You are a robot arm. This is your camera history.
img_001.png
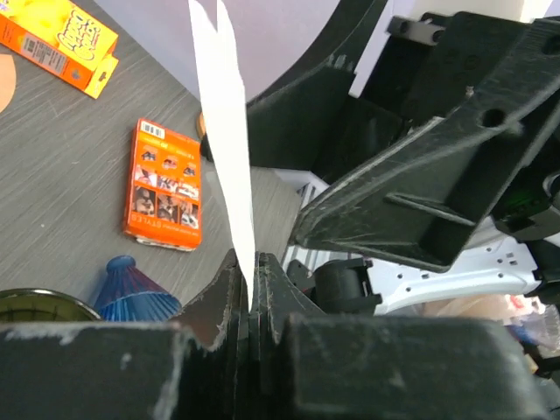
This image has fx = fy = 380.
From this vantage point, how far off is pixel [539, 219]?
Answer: 272 mm.
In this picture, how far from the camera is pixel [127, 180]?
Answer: 486 mm.
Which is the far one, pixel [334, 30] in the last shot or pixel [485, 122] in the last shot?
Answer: Pixel [334, 30] in the last shot.
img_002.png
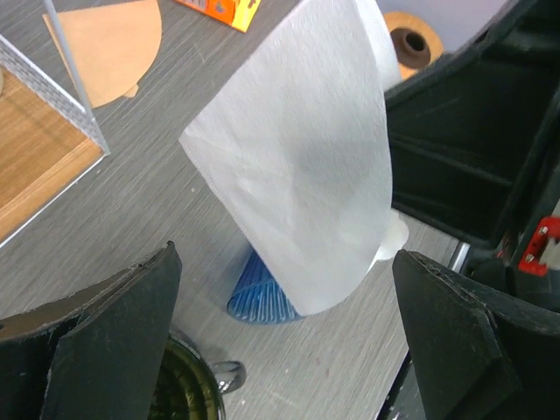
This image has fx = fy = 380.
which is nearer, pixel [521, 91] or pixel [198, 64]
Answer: Pixel [521, 91].
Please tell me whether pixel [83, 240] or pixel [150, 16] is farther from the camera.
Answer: Pixel [150, 16].
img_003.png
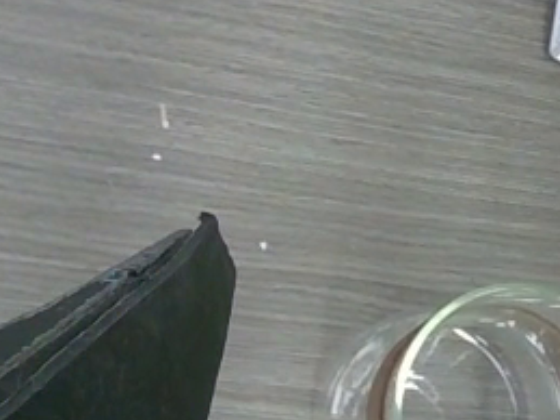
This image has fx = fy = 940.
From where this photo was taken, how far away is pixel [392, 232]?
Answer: 399 mm.
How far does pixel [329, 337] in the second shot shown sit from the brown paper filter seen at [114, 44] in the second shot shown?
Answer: 386 mm.
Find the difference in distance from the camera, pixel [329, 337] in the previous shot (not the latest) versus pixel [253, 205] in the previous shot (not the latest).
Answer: 211 mm.
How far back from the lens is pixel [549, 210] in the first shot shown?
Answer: 265 mm.
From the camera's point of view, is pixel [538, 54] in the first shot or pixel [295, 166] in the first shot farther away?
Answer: Pixel [295, 166] in the first shot.
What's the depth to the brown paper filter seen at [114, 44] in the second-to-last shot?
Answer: 412 mm.
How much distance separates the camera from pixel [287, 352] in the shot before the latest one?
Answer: 375 mm.
